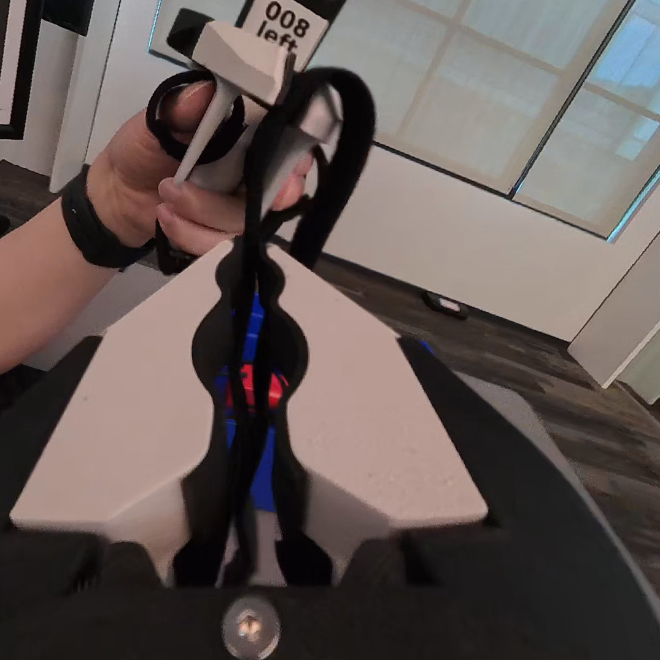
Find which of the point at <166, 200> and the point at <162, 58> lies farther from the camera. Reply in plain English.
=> Farther: the point at <162, 58>
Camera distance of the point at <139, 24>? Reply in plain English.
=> It's about 2.26 m away.
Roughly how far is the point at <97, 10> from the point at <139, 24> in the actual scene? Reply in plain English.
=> I'd say 0.30 m.
